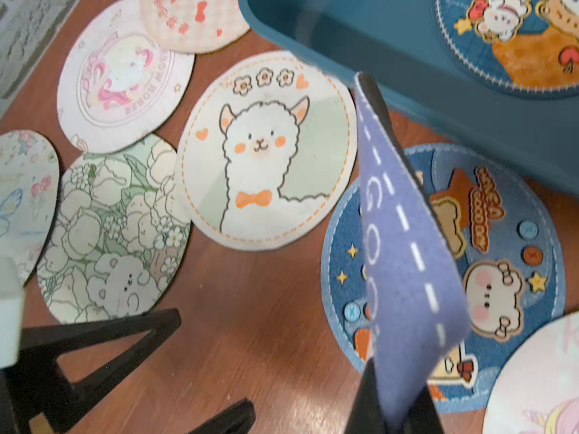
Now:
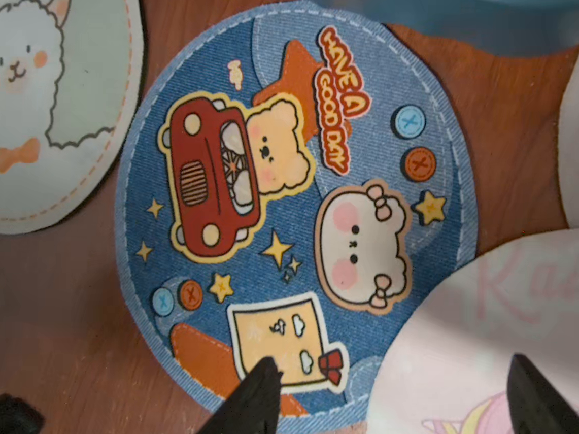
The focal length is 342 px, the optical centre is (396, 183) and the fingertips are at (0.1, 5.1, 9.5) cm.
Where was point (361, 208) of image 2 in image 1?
[493, 275]
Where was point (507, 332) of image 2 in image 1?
out of view
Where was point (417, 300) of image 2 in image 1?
[525, 336]
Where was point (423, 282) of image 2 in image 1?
[530, 325]
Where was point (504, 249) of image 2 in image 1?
out of view
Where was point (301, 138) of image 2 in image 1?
[458, 226]
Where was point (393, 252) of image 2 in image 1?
[512, 304]
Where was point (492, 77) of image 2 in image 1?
[578, 214]
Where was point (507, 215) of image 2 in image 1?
out of view
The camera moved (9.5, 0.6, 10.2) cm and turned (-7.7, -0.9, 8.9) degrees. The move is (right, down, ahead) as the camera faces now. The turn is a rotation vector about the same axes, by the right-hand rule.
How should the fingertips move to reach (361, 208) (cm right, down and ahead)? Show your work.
Match in image 1: (493, 275)
Lens distortion: small
Without the rotation = (493, 275) rotated by (7.7, 0.9, -8.9) degrees = (506, 212)
Shift in x = 506 - 361 = 145 px
Pixels from centre = 506 - 396 = 110 px
Depth = (focal length · move right - pixels from centre · move ahead) / shift = (342 · 9.5 - 110 · 10.2) / 145 = (3249 - 1122) / 145 = 2127 / 145 = 14.7 cm
Right of the camera = (x - centre x) · depth / focal length = (361 - 396) · 14.7 / 342 = -1.5 cm
Down from the camera = (y - centre y) · depth / focal length = (208 - 183) · 14.7 / 342 = 1.1 cm
From the fingertips = (right, down, depth) - fingertips = (-1.5, 1.1, 14.7) - (0.1, 5.1, 9.5) = (-1.6, -4.0, 5.2) cm
Between the fingers? no
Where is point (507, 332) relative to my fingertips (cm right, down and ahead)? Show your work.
Match in image 1: out of view, so can't triangulate
Depth ≈ 13.1 cm
Right of the camera ≈ 4.3 cm
Down from the camera ≈ 5.3 cm
From the fingertips = (right, down, depth) - fingertips = (4.3, 5.3, 13.1) - (0.1, 5.1, 9.5) = (4.2, 0.2, 3.6) cm
Between the fingers? no
